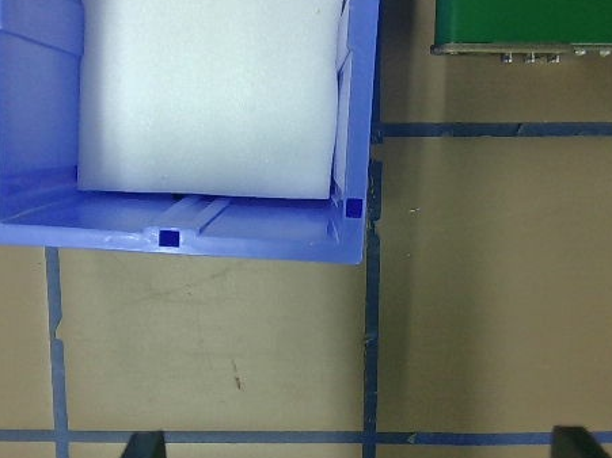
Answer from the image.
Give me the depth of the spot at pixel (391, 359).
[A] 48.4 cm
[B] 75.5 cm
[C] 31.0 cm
[A] 48.4 cm
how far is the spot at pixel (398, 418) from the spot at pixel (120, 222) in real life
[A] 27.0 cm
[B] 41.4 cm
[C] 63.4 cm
[A] 27.0 cm
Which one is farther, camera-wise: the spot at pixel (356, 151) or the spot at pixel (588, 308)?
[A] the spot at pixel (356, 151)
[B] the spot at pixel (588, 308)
[B] the spot at pixel (588, 308)
